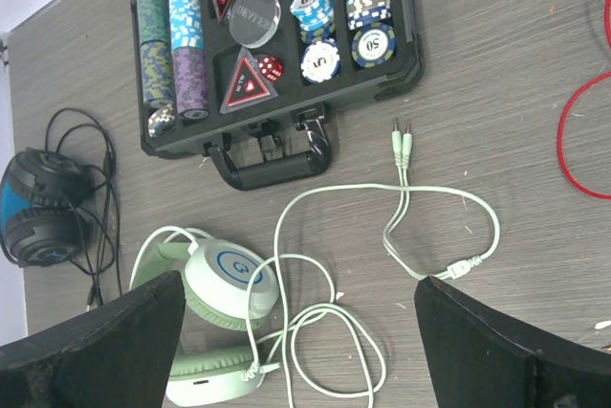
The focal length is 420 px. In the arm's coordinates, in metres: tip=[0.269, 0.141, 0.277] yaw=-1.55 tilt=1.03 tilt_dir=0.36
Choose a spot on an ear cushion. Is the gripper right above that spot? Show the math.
Ear cushion: at (214, 363)
Going straight down, the gripper lands at: (444, 269)
Gap right in the picture: about -0.200 m
Gap up in the picture: about -0.089 m
Picture right, in the arm's axes = (cos(yaw), sin(yaw)) = (cos(-1.55), sin(-1.55)) = (0.021, -1.000)
Picture up, in the arm's axes = (-sin(yaw), cos(yaw)) = (1.000, 0.021)
Move = gap right * picture right + gap up * picture up = -0.200 * (0.021, -1.000) + (-0.089) * (1.000, 0.021) = (-0.093, 0.198) m
New position = tip + move = (0.269, 0.141) + (-0.093, 0.198) = (0.176, 0.339) m
Distance to move = sqrt((-0.093)^2 + 0.198^2) = 0.219 m
Lined up (within 0.02 m)? 0.219 >= 0.02, so no
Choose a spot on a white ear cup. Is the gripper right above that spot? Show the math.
White ear cup: at (223, 263)
Going straight down, the gripper lands at: (444, 269)
Gap right in the picture: about -0.199 m
Gap up in the picture: about 0.007 m
Picture right, in the arm's axes = (cos(yaw), sin(yaw)) = (cos(-1.55), sin(-1.55)) = (0.021, -1.000)
Picture up, in the arm's axes = (-sin(yaw), cos(yaw)) = (1.000, 0.021)
Move = gap right * picture right + gap up * picture up = -0.199 * (0.021, -1.000) + 0.007 * (1.000, 0.021) = (0.003, 0.199) m
New position = tip + move = (0.269, 0.141) + (0.003, 0.199) = (0.272, 0.340) m
Distance to move = sqrt(0.003^2 + 0.199^2) = 0.199 m
Lined up (within 0.02 m)? 0.199 >= 0.02, so no
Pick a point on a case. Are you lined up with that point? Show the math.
Case: at (298, 110)
Going straight down, the gripper lands at: (444, 269)
Gap right in the picture: about -0.121 m
Gap up in the picture: about 0.155 m
Picture right, in the arm's axes = (cos(yaw), sin(yaw)) = (cos(-1.55), sin(-1.55)) = (0.021, -1.000)
Picture up, in the arm's axes = (-sin(yaw), cos(yaw)) = (1.000, 0.021)
Move = gap right * picture right + gap up * picture up = -0.121 * (0.021, -1.000) + 0.155 * (1.000, 0.021) = (0.152, 0.124) m
New position = tip + move = (0.269, 0.141) + (0.152, 0.124) = (0.421, 0.265) m
Distance to move = sqrt(0.152^2 + 0.124^2) = 0.196 m
Lined up (within 0.02 m)? 0.196 >= 0.02, so no
